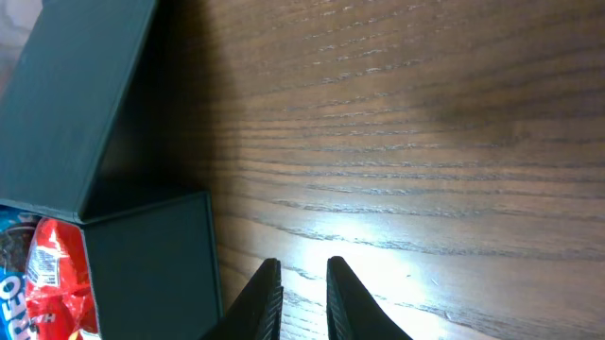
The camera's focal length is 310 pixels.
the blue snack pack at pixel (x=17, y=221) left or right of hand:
left
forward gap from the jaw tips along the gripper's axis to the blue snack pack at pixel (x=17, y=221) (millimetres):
123
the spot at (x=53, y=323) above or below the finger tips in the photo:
below
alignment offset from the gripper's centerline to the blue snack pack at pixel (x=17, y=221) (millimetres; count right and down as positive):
-218, 63
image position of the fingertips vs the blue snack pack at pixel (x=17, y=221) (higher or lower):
lower
